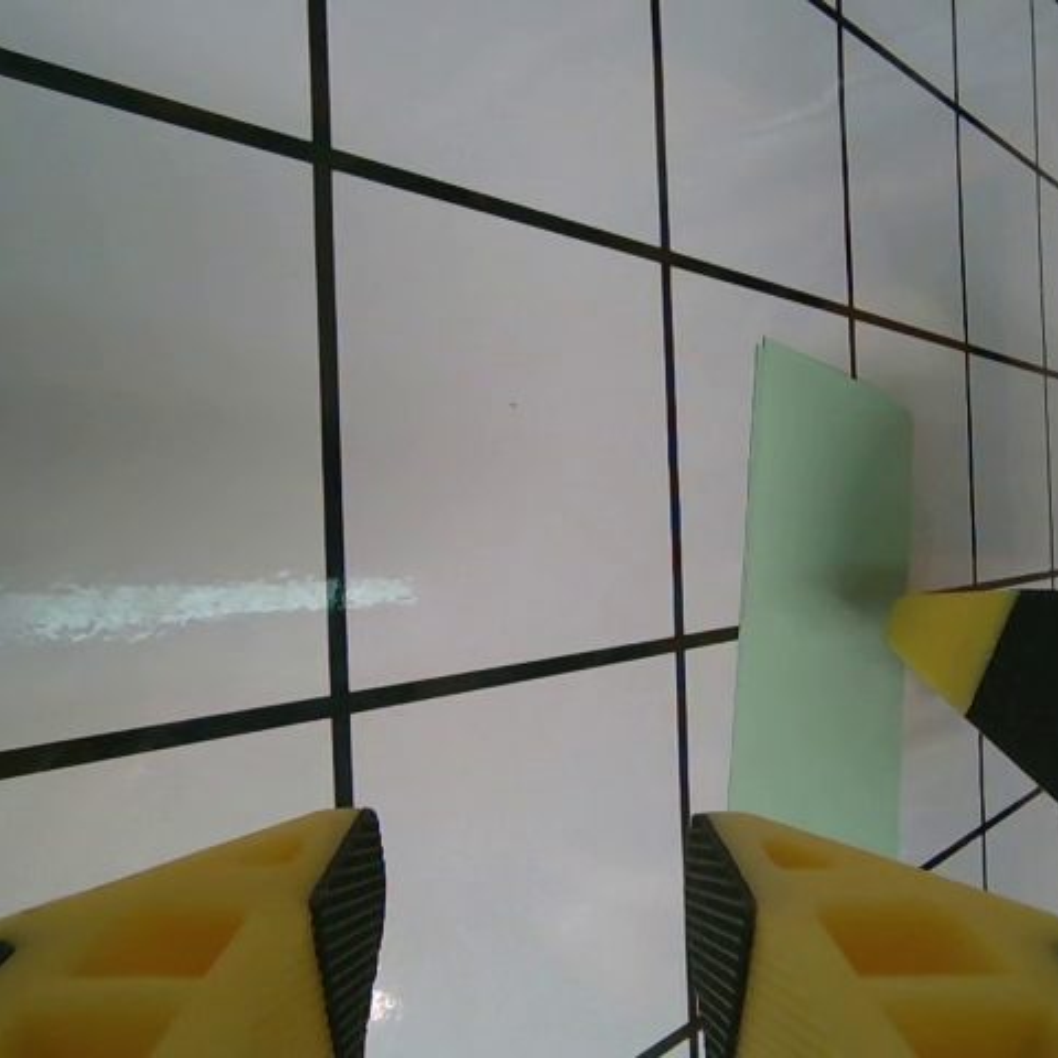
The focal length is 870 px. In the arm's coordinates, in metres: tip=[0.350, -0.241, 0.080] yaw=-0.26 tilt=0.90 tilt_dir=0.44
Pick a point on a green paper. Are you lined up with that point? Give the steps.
Green paper: at (818, 717)
Spot straight below the gripper: (237, 761)
Gap right in the picture ≈ 0.190 m
Gap up in the picture ≈ -0.011 m (measured in the arm's xy plane; from this camera angle, the point appears above the landing spot)
Picture right, in the arm's axes = (cos(yaw), sin(yaw)) = (cos(-0.26), sin(-0.26)) = (0.966, -0.257)
Picture up, in the arm's axes = (-sin(yaw), cos(yaw)) = (0.257, 0.966)
Move = gap right × picture right + gap up × picture up = 0.190 × (0.966, -0.257) + (-0.011) × (0.257, 0.966) = (0.181, -0.059) m
Target = tip + move = (0.350, -0.241) + (0.181, -0.059) = (0.531, -0.300) m
Distance to move = √(0.181² + (-0.059)²) = 0.190 m
Lined up (within 0.02 m)? 0.190 ≥ 0.02, so no
